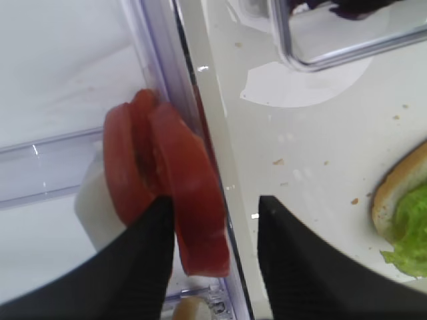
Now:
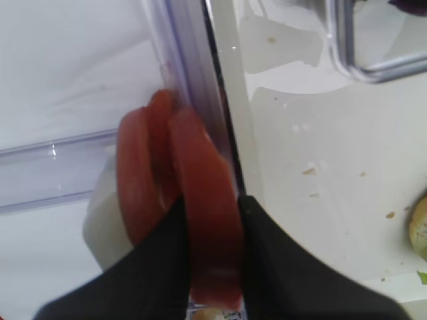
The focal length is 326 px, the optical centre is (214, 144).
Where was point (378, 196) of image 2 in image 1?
[342, 183]
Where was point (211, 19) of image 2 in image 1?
[183, 24]
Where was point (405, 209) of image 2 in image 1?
[368, 195]
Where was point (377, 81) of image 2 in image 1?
[314, 70]
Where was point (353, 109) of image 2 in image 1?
[312, 104]
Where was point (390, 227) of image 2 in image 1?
[355, 213]
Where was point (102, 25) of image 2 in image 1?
[89, 33]
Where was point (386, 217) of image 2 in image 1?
[351, 203]
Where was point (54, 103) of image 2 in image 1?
[46, 104]
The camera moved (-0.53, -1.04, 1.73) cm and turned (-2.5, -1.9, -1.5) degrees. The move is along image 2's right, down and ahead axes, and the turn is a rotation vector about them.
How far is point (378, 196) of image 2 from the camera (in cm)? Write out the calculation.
Match in image 1: (342, 183)
Lens distortion: small
Without the rotation = (342, 183) rotated by (2.5, 1.9, 1.5) degrees = (353, 173)
Shift in x = 353 − 378 = -25 px
Pixels from centre = 353 − 214 = 139 px
Depth = (focal length × move right − pixels from centre × move ahead) / shift = (326 × (-0.53) − 139 × 1.73) / (-25) = (-172.78 − 240.47) / (-25) = -413.25 / (-25) = 16.5 cm
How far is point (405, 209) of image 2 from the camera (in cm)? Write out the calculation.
Match in image 1: (368, 195)
Lens distortion: small
Without the rotation = (368, 195) rotated by (2.5, 1.9, 1.5) degrees = (379, 185)
Shift in x = 379 − 405 = -26 px
Pixels from centre = 379 − 214 = 165 px
Depth = (focal length × move right − pixels from centre × move ahead) / shift = (326 × (-0.53) − 165 × 1.73) / (-26) = (-172.78 − 285.45) / (-26) = -458.23 / (-26) = 17.6 cm
